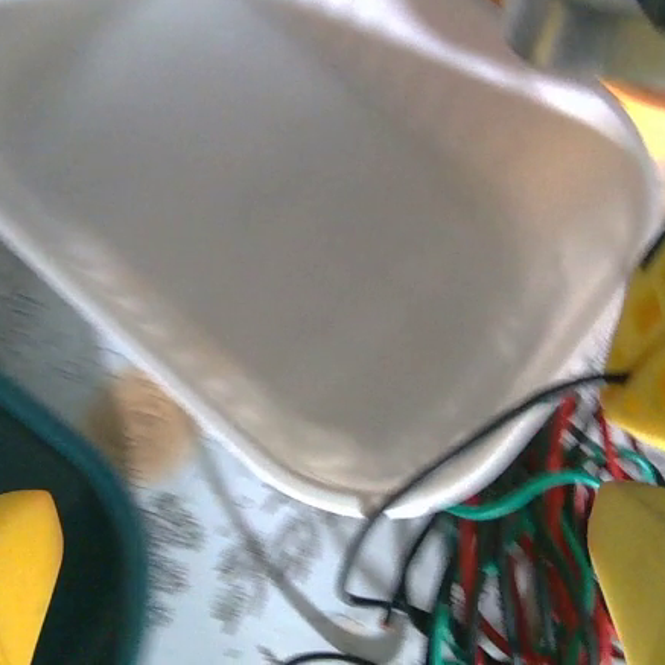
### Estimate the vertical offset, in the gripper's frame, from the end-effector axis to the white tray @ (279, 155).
18 millimetres up

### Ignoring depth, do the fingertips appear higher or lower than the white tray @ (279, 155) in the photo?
lower

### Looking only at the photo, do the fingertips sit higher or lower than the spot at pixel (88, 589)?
higher

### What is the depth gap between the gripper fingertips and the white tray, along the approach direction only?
181 millimetres

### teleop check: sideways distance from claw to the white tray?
16 millimetres to the left

